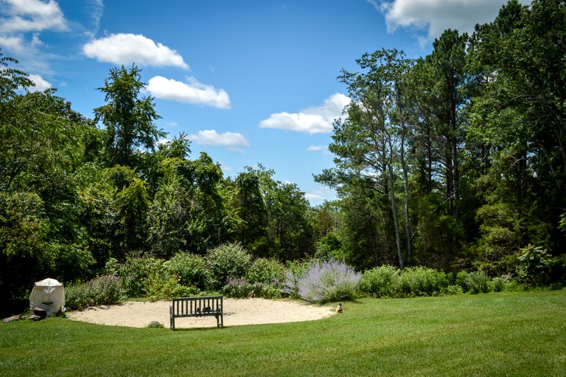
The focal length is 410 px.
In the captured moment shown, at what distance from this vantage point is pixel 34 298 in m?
10.7

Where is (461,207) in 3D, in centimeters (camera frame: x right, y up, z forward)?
(942, -101, 2158)

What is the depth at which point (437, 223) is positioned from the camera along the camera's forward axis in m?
21.0

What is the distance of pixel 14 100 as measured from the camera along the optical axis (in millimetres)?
11617

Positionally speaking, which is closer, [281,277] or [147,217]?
[281,277]

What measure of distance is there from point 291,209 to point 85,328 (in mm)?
22754

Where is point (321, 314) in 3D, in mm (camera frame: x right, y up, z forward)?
(1056, -3439, 11172)

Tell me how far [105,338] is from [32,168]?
22.5ft

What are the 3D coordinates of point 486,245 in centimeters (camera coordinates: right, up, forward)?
(892, -249, 1798)

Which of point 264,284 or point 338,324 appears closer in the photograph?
point 338,324

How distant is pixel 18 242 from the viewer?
10.3m

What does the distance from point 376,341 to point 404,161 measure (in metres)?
16.5

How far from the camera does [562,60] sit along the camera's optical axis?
52.8 feet

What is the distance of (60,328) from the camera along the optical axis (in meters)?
8.92

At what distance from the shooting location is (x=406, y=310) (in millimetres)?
10477

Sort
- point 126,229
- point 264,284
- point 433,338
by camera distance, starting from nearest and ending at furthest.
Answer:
point 433,338 → point 264,284 → point 126,229

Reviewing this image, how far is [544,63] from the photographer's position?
1634 cm

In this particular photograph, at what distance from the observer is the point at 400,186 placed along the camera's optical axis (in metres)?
23.8

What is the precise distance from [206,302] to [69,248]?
194 inches

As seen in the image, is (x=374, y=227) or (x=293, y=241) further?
(x=293, y=241)

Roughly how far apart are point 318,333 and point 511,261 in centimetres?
1232

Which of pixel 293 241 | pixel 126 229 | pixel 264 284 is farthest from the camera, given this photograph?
pixel 293 241

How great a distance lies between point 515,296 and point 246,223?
1712 centimetres
